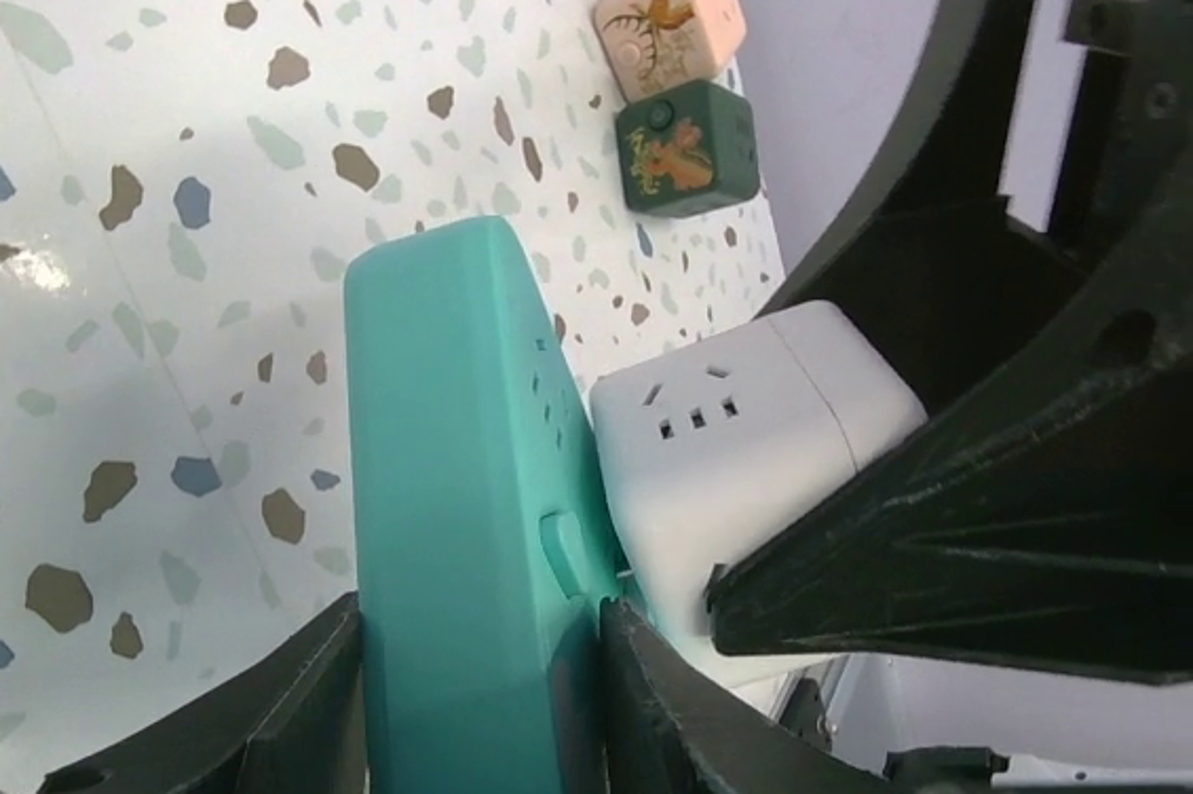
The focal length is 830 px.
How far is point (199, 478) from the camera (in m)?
0.24
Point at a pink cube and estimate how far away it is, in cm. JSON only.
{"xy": [670, 24], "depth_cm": 41.5}
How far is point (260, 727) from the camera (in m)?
0.09
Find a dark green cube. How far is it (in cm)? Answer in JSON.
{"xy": [683, 140], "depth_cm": 41.9}
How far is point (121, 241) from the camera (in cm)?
22.7
